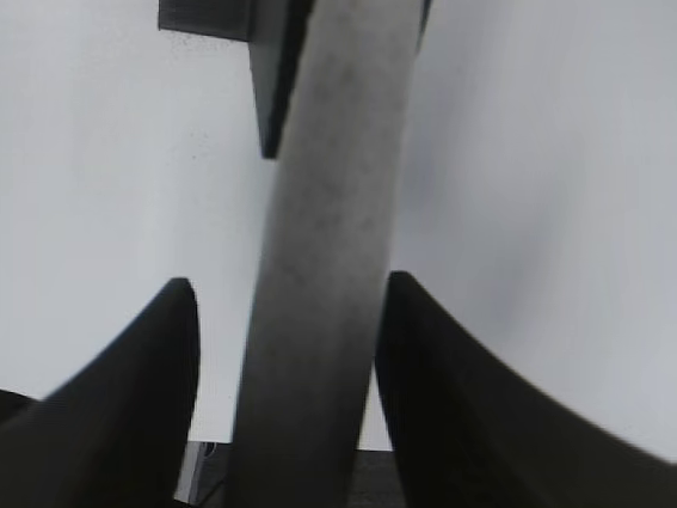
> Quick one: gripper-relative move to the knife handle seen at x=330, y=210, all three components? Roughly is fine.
right 5 mm / up 39 mm / back 28 mm
